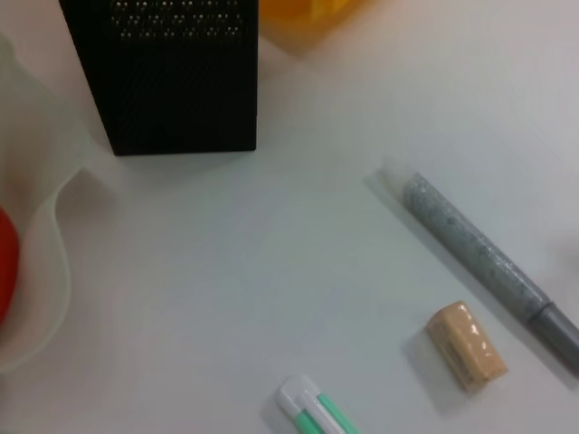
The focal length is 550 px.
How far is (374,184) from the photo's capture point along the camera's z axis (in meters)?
0.27

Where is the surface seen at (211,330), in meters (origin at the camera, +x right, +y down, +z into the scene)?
(-0.030, 0.046, 0.230)

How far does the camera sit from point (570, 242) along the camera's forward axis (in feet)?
0.86

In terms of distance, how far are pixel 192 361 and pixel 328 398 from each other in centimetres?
5.7

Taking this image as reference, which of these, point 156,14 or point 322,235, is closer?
point 156,14

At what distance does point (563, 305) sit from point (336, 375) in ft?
0.35

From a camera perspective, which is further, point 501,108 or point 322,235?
point 501,108

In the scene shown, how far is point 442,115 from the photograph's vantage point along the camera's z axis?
29.9cm

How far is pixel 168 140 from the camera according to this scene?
0.26 metres

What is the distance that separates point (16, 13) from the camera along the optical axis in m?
0.31

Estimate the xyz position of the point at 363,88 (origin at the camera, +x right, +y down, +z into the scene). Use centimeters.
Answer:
(4.4, -7.3, 30.7)

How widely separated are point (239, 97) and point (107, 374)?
0.13 meters

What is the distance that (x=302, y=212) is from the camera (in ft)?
0.86

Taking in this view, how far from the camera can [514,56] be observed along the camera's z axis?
12.86 inches

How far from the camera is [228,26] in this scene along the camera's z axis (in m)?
0.21

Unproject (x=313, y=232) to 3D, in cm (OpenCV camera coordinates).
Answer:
(1.4, 0.6, 25.6)

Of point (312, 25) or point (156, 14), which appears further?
point (312, 25)

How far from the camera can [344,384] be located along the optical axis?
22.3cm

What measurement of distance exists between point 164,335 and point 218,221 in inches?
2.29

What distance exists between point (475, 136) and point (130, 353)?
0.664 feet

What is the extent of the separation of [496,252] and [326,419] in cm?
10.3

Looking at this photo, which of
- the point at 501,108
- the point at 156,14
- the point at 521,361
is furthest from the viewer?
the point at 501,108

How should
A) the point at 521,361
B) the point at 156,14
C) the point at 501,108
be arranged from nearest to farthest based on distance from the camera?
1. the point at 156,14
2. the point at 521,361
3. the point at 501,108
